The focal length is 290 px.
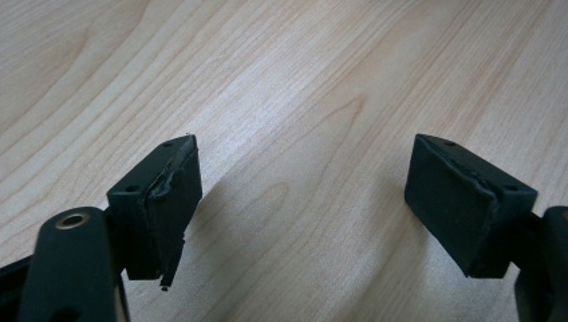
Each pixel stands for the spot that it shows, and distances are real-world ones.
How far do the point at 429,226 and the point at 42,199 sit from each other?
0.435 ft

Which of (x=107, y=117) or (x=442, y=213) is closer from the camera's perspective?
(x=442, y=213)

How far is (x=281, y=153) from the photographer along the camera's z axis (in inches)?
4.39

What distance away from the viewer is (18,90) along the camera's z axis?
0.129m

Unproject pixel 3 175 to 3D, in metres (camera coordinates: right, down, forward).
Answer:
(-0.107, 0.005, 0.110)

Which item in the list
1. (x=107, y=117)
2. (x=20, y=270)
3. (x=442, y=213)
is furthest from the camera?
(x=107, y=117)

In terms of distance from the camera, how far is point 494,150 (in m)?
0.109

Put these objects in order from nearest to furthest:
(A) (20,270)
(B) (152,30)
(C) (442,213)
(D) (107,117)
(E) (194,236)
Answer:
1. (A) (20,270)
2. (C) (442,213)
3. (E) (194,236)
4. (D) (107,117)
5. (B) (152,30)

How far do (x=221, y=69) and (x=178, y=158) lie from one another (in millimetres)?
66

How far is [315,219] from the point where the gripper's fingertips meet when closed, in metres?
0.021

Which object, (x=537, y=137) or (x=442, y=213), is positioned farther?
(x=537, y=137)

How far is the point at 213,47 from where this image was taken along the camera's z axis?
0.136 m

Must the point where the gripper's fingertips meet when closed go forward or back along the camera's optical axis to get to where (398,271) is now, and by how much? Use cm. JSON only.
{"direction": "back", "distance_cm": 2.0}

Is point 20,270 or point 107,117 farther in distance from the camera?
point 107,117

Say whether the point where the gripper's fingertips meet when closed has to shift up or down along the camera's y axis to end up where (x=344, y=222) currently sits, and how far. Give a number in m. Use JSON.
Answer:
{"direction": "down", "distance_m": 0.019}

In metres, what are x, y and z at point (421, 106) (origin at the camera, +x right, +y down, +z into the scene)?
(0.056, -0.022, 0.118)

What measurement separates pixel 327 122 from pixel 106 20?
12.6cm

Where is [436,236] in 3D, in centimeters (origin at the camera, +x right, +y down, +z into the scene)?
(4.2, 2.1, 8.0)

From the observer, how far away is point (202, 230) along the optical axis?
100mm

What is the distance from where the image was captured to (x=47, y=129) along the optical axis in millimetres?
120

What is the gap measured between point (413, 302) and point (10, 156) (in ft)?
0.514

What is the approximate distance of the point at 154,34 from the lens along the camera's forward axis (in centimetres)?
14.2

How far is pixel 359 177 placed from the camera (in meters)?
0.106

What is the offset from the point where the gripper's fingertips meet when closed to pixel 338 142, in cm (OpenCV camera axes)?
(1.1, -0.9, 0.1)

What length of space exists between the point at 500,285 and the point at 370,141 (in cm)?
6.1

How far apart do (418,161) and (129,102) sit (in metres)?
0.116

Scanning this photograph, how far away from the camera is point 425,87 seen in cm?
12.2
